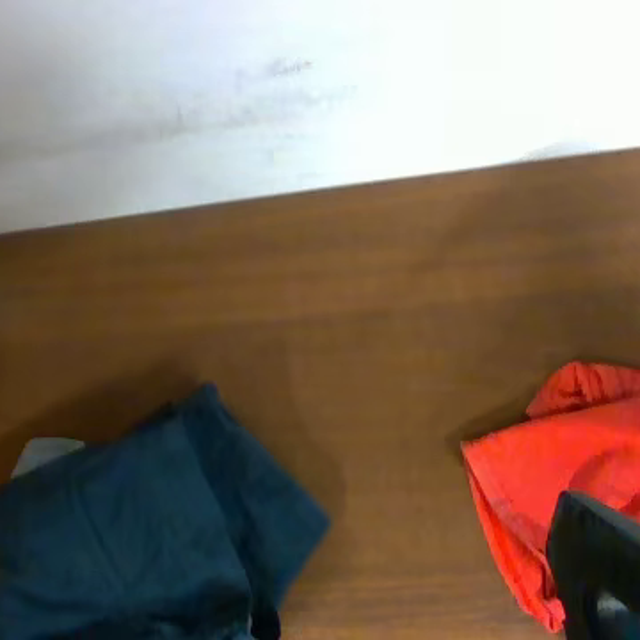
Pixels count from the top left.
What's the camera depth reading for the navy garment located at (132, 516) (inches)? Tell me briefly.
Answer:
18.0 inches, roughly.
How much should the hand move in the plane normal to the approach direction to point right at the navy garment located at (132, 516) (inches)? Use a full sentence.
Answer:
The gripper should go 4.5 inches to the left and 10.5 inches down.
